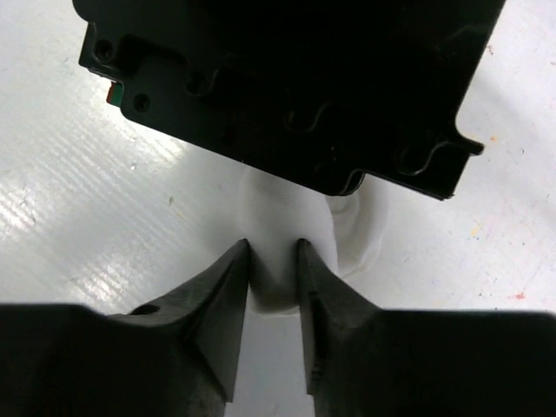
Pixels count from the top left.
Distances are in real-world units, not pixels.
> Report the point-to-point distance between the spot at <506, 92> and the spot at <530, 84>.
2.0 cm.
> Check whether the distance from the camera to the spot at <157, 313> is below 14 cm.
Yes.
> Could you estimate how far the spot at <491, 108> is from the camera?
20.1 cm.
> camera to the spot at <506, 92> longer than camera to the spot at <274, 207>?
Yes.
